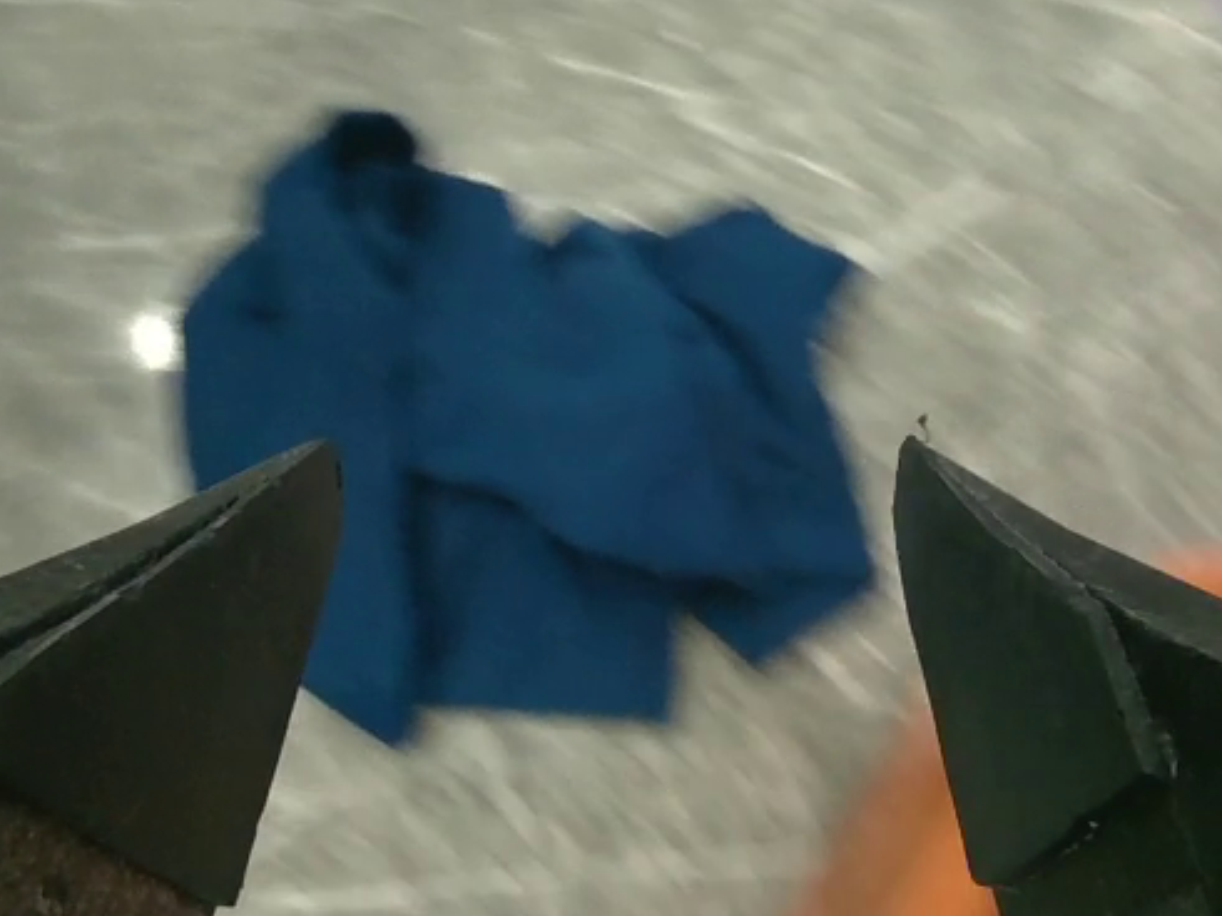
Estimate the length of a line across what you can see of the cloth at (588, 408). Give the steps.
True span ≈ 25.3 cm
Opposite edges: (188, 442), (818, 390)
Span in pixels = √((818 - 188)² + (442 - 390)²) = 632 px
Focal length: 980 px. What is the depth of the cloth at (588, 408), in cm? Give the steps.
Distance from the camera = focal length × true span / span in pixels = 980 × 25.3 / 632 = 39.2 cm
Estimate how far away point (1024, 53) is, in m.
0.510
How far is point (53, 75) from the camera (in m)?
0.470
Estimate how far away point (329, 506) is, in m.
0.146
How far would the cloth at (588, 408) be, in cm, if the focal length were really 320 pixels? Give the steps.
Distance from the camera = focal length × true span / span in pixels = 320 × 25.3 / 632 = 12.8 cm
